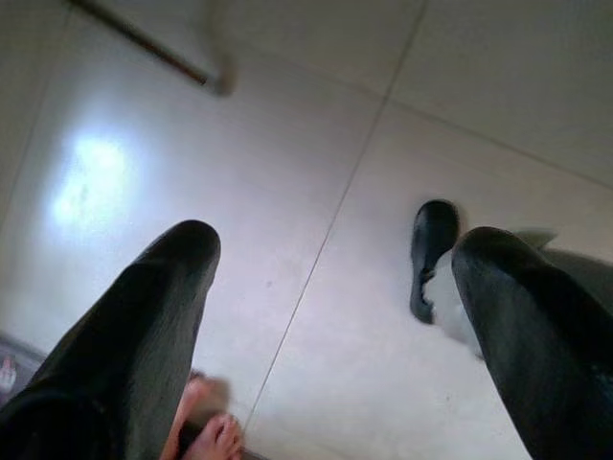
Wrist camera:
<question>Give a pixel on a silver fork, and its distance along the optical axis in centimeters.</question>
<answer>I can't answer that: there isn't a silver fork in the photo.</answer>
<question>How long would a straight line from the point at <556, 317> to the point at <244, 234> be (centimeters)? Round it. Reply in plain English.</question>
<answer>Best guess: 62 centimetres.</answer>
